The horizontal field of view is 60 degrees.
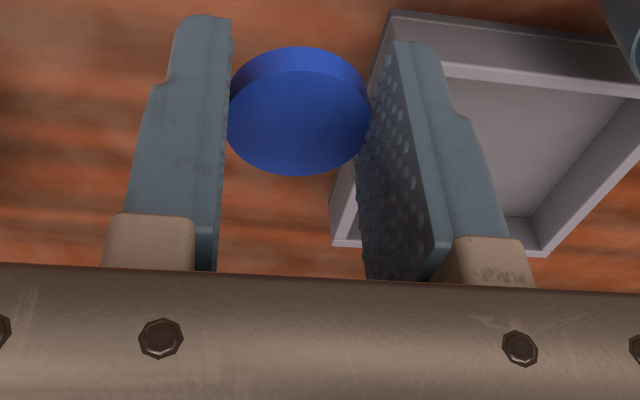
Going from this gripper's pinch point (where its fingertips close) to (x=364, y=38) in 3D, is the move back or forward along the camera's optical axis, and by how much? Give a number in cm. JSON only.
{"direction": "forward", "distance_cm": 19.5}

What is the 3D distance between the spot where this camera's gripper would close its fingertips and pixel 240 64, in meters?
0.218

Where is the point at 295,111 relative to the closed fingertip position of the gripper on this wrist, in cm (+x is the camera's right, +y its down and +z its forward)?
(-0.1, 0.4, -0.4)

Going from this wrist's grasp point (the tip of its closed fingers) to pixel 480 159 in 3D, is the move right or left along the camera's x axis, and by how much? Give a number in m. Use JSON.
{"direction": "right", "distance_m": 0.033}

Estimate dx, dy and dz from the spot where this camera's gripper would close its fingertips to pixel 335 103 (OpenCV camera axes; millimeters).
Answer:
(8, 3, -6)

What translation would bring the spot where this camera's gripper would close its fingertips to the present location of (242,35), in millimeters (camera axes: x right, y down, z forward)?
(-40, -70, 189)

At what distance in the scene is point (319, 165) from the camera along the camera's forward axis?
0.140 metres

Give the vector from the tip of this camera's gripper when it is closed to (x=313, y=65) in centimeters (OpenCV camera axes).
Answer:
(0.3, -0.4, -1.2)

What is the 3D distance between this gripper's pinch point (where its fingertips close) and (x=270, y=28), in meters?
0.202

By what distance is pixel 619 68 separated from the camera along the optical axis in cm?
31.4

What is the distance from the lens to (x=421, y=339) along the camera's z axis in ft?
0.221

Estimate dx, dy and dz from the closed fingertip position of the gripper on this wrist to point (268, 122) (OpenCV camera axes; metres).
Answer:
(-0.007, 0.006, -0.002)

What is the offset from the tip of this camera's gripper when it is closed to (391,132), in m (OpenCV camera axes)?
(0.019, 0.011, -0.018)

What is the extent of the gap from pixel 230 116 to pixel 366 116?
0.031m

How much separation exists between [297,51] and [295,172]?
3.3 cm

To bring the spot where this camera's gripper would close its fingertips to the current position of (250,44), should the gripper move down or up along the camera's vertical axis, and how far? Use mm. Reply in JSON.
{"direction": "up", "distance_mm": 66}

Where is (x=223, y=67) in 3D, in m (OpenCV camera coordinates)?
(-0.018, -0.024, 0.102)

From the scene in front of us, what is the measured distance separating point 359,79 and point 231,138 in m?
0.033

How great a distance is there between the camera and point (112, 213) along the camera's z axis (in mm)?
446

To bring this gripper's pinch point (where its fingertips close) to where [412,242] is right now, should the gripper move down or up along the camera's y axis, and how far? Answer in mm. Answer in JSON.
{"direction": "down", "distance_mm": 31}
